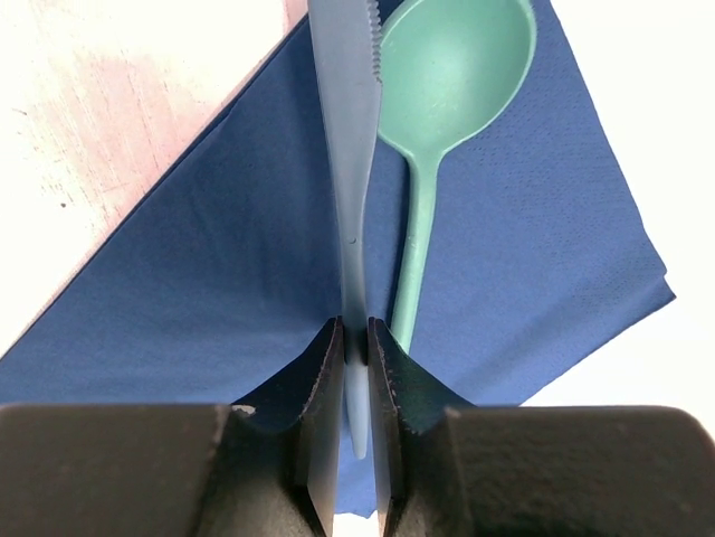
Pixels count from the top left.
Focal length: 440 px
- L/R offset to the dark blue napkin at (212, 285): 0.04 m to the left
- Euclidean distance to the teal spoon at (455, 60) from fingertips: 0.09 m
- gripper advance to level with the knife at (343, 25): 0.02 m
